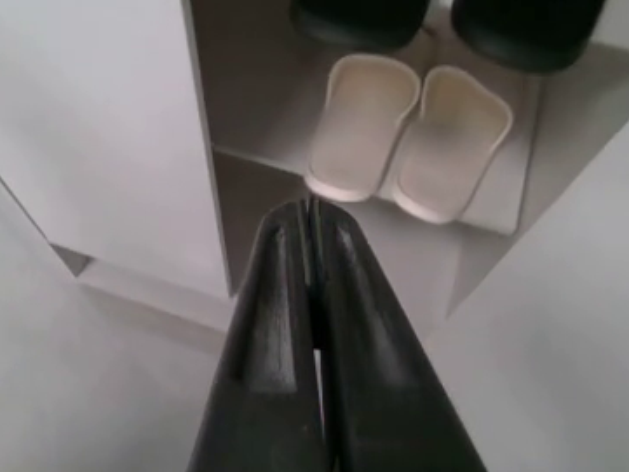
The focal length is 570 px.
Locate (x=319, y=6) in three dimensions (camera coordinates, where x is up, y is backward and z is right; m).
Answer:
(0.149, -0.373, 0.002)

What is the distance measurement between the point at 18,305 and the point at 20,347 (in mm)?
70

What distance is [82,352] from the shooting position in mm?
853

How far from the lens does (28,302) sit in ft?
2.90

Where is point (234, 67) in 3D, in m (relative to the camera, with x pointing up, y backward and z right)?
(0.189, -0.635, -0.091)

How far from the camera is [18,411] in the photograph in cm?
82.3

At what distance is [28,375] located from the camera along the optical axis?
845 mm

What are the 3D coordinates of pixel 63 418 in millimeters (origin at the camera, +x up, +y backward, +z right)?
(-276, -821, -378)

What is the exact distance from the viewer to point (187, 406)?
832mm

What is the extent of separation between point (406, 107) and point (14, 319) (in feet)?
2.27

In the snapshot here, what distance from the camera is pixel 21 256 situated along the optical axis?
0.92 meters

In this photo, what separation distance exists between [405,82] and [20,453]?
2.450 ft

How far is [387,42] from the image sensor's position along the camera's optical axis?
0.36m

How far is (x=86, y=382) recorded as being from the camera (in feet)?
2.75

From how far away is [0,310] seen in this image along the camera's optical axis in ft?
2.88
